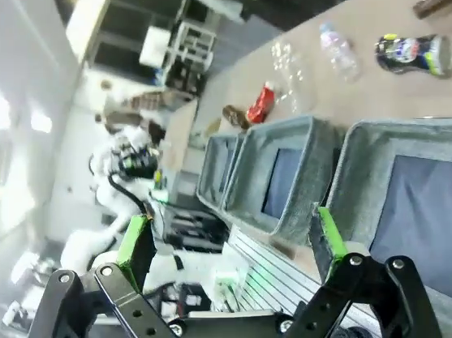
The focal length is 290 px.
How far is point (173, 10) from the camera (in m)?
5.190
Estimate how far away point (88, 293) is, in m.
0.091
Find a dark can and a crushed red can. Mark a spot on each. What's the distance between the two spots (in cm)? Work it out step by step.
Dark can: at (429, 53), depth ≈ 31.4 cm
Crushed red can: at (258, 111), depth ≈ 82.1 cm
Offset across the image ≈ 18.0 cm
Depth offset = 82.1 - 31.4 = 50.7 cm
Straight-line distance = √(offset across the image² + depth offset²) = √(18.0² + 50.7²) = 53.8 cm
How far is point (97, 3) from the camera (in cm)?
425.0
